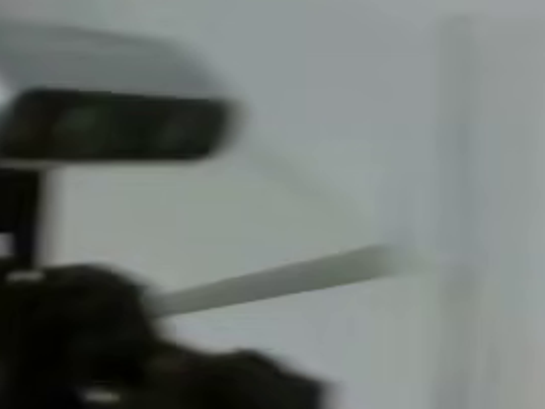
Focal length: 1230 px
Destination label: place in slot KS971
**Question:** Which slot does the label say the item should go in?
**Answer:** The label says it should go in slot KS971.

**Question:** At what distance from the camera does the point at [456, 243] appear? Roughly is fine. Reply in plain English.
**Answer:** The camera is 85 cm from the point at [456, 243].

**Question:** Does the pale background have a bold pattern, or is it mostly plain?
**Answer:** It is mostly plain, with only faint, blurry vertical bands on the right.

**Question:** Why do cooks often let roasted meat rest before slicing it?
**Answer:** Resting helps the meat keep more of its juices when it is cut.

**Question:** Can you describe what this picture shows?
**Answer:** A blurry close view shows a silvery device with a dark front at the upper left, black mechanical parts below it, and a pale grey rod-like shape against a light background.

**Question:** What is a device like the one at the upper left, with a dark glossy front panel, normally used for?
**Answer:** Probably capturing images, as a camera

